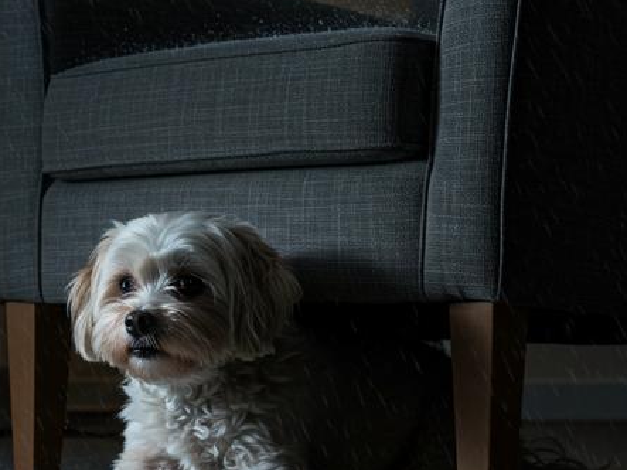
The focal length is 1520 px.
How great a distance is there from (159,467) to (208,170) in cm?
37

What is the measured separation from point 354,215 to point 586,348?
7.36ft

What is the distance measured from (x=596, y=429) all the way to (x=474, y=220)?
195 centimetres

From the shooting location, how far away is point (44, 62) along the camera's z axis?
6.74 ft

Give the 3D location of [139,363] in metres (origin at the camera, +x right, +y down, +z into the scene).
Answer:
(-0.20, 0.15, 1.77)

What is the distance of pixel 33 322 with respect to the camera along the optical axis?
82.5 inches

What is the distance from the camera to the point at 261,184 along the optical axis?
72.9 inches

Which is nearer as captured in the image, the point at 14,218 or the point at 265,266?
the point at 265,266

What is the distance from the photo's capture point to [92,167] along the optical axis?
1.97 meters

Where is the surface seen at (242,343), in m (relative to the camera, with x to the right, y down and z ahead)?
(-0.08, 0.13, 1.77)

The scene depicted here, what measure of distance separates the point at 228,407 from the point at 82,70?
1.68 feet

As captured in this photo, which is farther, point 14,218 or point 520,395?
point 14,218

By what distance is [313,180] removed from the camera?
1794 millimetres

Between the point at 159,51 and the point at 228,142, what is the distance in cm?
19

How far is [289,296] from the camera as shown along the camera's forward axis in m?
1.76

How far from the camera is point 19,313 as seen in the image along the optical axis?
6.97 feet

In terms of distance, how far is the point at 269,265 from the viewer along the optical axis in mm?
1764

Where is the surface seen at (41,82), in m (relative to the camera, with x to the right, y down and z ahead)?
(-0.37, -0.21, 2.05)

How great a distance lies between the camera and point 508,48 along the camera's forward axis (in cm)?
164

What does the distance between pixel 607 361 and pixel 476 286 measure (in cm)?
231

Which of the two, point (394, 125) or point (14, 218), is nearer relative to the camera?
point (394, 125)
